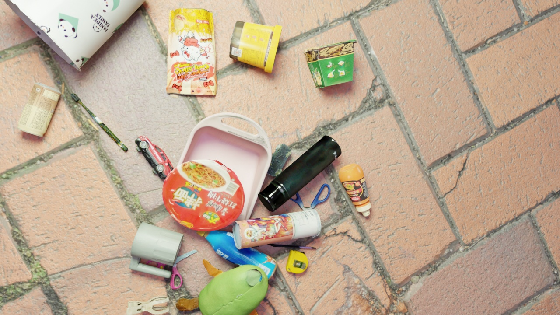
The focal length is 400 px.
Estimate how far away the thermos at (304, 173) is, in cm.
104.0
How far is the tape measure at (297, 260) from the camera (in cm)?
106.8
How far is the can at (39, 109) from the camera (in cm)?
93.5
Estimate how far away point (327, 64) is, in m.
1.003
